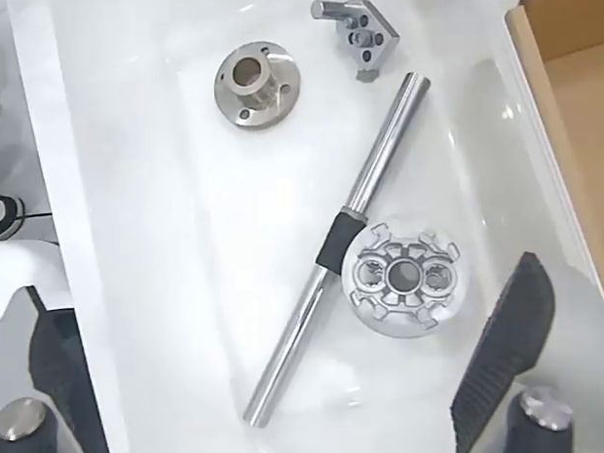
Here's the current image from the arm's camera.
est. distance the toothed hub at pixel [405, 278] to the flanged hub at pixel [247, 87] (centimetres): 16
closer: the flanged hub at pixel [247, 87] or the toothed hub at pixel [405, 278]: toothed hub
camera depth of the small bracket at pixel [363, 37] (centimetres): 28
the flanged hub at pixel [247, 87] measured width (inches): 2
